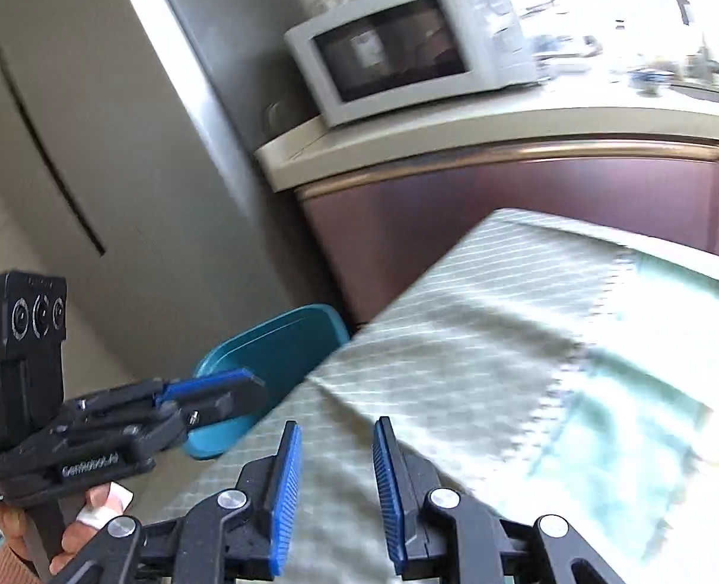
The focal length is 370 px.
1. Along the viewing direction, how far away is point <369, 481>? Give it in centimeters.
18.8
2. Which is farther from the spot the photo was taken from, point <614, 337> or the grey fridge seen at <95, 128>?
grey fridge seen at <95, 128>
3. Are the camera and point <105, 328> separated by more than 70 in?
nope
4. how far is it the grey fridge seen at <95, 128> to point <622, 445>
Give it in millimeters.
846
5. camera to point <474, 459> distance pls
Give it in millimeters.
175
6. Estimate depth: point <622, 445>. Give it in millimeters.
147
